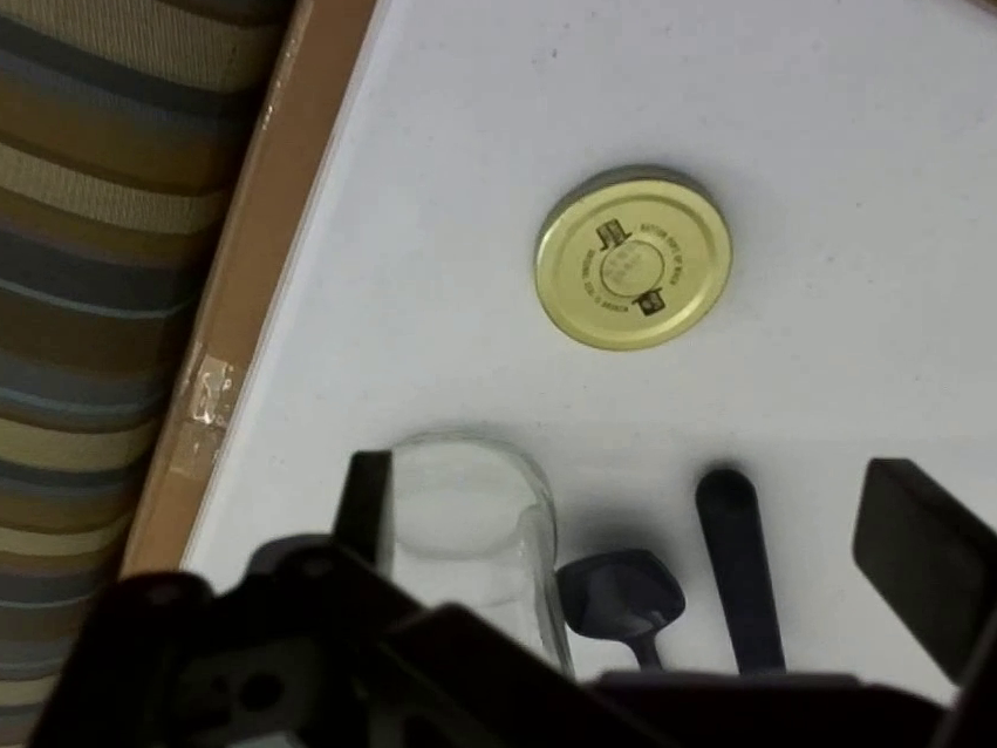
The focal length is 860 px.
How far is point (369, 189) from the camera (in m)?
0.29
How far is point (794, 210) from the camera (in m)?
0.29
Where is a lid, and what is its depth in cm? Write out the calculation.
Position in the image: (636, 244)
Endpoints: (537, 259), (730, 259)
Span in the image = 730 - 537 = 193 px
Physical span ≈ 6.7 cm
Depth = focal length · physical span / span in the image = 860 · 6.7 / 193 = 29.9 cm
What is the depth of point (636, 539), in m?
0.38
